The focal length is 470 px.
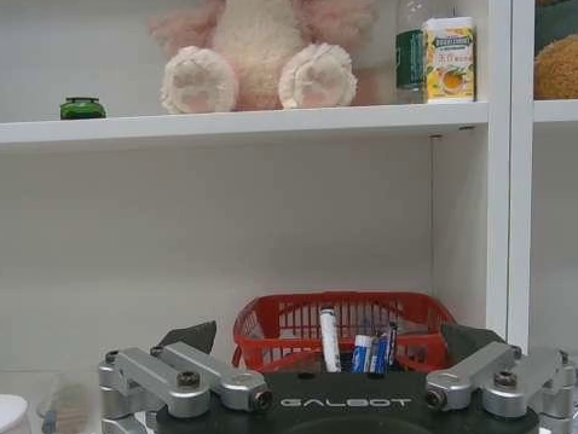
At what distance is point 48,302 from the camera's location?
71.4 cm

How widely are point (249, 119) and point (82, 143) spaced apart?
176 mm

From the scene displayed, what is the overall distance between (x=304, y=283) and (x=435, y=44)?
371mm

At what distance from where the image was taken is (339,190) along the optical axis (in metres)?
0.655

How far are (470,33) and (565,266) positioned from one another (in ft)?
1.280

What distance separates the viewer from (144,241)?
68.9 centimetres

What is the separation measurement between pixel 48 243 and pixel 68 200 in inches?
2.86

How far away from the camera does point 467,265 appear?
47.8cm

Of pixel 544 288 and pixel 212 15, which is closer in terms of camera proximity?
pixel 212 15

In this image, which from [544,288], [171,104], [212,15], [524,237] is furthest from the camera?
[544,288]

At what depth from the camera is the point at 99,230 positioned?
0.693 meters

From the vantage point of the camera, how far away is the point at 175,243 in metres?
0.685

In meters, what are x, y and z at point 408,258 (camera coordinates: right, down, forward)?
(0.167, 0.058, 0.657)

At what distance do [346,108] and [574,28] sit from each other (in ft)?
0.939

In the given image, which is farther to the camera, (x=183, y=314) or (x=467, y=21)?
(x=183, y=314)

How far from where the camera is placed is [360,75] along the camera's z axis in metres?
0.624

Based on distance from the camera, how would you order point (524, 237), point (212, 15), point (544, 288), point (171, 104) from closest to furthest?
point (524, 237)
point (171, 104)
point (212, 15)
point (544, 288)

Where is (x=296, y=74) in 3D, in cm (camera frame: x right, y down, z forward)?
(0.7, -13.1, 43.4)

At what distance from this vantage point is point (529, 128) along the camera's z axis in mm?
397

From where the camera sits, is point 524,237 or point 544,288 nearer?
point 524,237

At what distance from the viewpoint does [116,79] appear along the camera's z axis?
0.666 meters

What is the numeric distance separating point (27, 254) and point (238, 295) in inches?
12.64

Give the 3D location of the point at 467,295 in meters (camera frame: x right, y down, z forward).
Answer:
(0.185, 0.082, 0.481)
